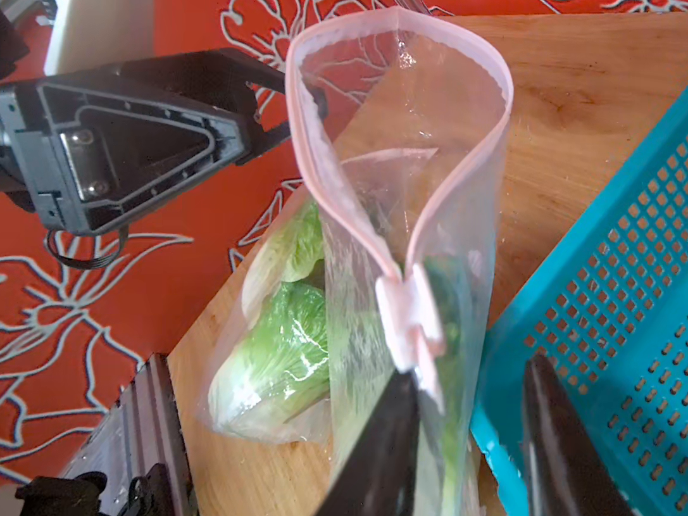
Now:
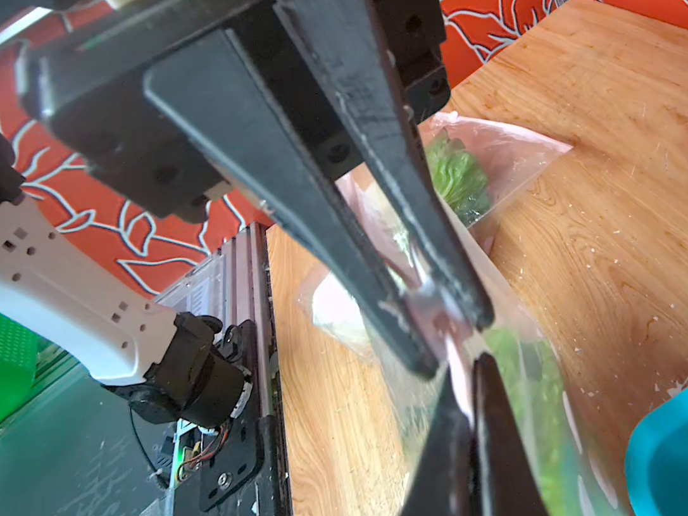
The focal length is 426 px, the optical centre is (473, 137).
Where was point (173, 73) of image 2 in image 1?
moved
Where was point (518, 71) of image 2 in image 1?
[392, 102]
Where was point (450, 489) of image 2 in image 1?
on the gripper
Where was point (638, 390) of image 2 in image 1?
hidden
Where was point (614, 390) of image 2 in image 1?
hidden
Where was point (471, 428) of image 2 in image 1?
on the gripper
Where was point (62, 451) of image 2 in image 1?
out of view
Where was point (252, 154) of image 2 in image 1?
moved
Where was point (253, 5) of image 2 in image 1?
moved
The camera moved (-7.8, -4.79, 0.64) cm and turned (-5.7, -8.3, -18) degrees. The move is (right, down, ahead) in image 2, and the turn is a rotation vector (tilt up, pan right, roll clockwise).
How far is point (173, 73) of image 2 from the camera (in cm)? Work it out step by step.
Same point in image 1: it moved, so can't triangulate
Depth by eye: about 9.1 cm
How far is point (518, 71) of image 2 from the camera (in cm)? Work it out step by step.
Same point in image 1: (392, 102)
Lens distortion: small
Corrected for the turn = (392, 102) rotated by (5.7, 8.3, 18) degrees = (474, 46)
Shift in x = 474 - 518 = -44 px
Pixels from centre = 474 - 473 = 1 px
Depth = (focal length * move right - pixels from centre * move ahead) / shift = (426 * (-7.8) - 1 * 0.64) / (-44) = (-3322.8 - 0.64) / (-44) = -3323.44 / (-44) = 75.5 cm
